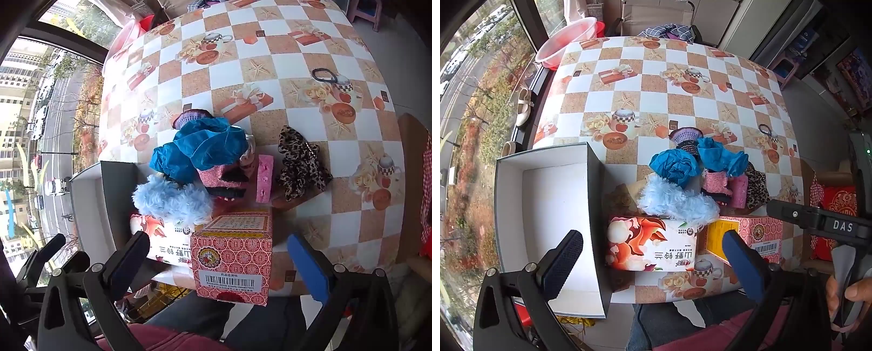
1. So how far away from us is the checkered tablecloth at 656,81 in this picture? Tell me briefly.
Along the camera's viewing axis, the checkered tablecloth at 656,81 is 14.4 in out.
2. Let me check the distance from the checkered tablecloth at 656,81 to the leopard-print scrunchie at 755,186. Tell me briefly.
Going straight from the checkered tablecloth at 656,81 to the leopard-print scrunchie at 755,186 covers 13.9 in.
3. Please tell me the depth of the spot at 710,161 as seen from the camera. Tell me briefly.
From the viewpoint of this photo, the spot at 710,161 is 10.2 in away.
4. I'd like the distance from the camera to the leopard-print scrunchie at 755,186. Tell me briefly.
In this image, the depth of the leopard-print scrunchie at 755,186 is roughly 12.9 in.
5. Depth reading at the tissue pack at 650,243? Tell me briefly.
From where the picture was taken, the tissue pack at 650,243 is about 9.8 in away.
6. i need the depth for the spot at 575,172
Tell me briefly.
In camera coordinates, the spot at 575,172 has a depth of 12.4 in.
